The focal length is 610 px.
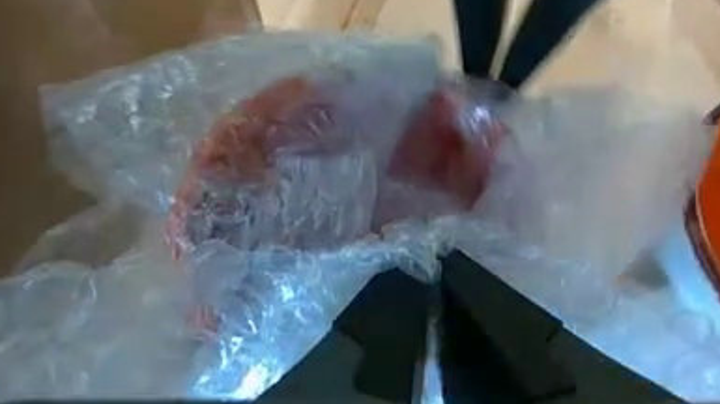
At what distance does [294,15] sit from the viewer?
31.3cm

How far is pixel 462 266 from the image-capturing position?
0.311 feet

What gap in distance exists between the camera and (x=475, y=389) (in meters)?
0.076

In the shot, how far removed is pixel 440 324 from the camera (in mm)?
92

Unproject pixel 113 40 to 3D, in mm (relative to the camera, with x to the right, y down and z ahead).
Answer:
(-87, -57, 212)

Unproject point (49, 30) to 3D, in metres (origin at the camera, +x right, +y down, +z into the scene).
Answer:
(-0.094, -0.052, 0.183)

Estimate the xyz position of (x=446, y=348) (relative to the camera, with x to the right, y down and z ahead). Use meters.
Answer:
(0.013, 0.022, 0.091)

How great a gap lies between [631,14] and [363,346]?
288 mm

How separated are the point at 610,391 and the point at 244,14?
0.921 ft

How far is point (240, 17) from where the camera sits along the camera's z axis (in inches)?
11.76

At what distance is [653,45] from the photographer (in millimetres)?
287

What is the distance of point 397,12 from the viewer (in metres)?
0.308

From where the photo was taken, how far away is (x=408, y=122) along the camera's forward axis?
0.136 m

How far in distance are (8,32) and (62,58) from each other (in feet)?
0.074

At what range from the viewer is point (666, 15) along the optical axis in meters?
0.295
